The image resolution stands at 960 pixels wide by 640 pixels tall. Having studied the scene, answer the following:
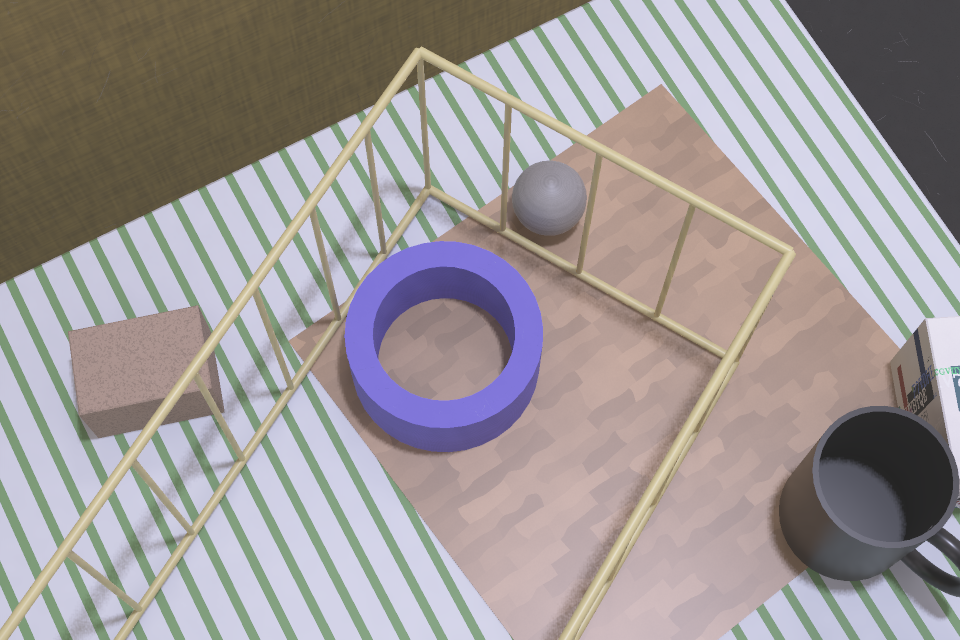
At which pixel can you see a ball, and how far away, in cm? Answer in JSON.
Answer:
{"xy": [549, 198], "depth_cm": 83.9}

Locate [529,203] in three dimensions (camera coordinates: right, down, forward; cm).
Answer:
(2.8, -6.5, 84.3)

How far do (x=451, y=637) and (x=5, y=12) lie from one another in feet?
1.482

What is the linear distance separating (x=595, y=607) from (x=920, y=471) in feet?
0.602

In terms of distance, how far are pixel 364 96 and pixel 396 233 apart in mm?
366

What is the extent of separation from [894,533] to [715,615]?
10.7cm

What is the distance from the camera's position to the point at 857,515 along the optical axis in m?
0.815

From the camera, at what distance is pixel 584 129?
90.1 centimetres

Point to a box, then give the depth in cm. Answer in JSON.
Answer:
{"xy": [141, 370], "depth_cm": 79.9}

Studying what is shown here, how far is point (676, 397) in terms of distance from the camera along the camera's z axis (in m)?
0.842

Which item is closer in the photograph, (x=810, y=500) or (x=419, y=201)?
(x=810, y=500)

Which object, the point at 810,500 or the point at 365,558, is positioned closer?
the point at 810,500

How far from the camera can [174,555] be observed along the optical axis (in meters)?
0.804

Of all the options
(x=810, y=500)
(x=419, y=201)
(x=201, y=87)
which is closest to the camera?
(x=810, y=500)

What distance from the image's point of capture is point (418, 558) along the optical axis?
2.662 ft

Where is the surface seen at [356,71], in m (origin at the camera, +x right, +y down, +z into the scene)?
(-0.096, -0.193, 1.168)

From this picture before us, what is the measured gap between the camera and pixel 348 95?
1.194 m

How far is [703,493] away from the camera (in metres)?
0.823

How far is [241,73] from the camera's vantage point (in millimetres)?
1087
